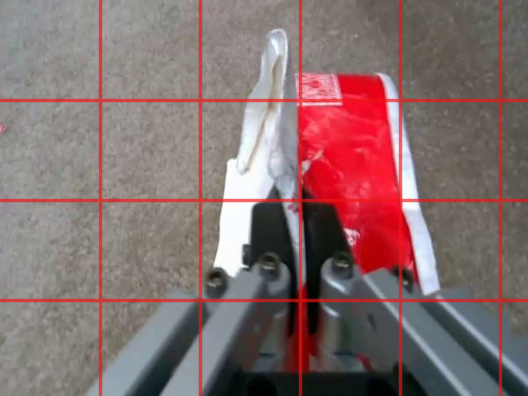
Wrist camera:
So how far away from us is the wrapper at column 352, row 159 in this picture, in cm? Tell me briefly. It's about 16.0 centimeters away.
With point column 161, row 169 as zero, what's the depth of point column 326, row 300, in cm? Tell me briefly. Roughly -10.7 centimeters.
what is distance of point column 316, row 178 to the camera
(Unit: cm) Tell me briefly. Roughly 15.6 centimeters.
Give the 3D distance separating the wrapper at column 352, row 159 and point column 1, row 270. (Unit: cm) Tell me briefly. Around 23.1 centimeters, point to point.
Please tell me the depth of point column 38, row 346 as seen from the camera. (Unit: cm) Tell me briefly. I'd say 14.9 centimeters.
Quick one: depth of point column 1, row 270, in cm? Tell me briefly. I'd say 17.4 centimeters.
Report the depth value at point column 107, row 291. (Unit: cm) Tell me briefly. Roughly 15.8 centimeters.
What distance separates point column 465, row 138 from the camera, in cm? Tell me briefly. Its depth is about 17.6 centimeters.
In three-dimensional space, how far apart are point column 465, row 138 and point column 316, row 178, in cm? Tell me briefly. The distance is about 10.8 centimeters.
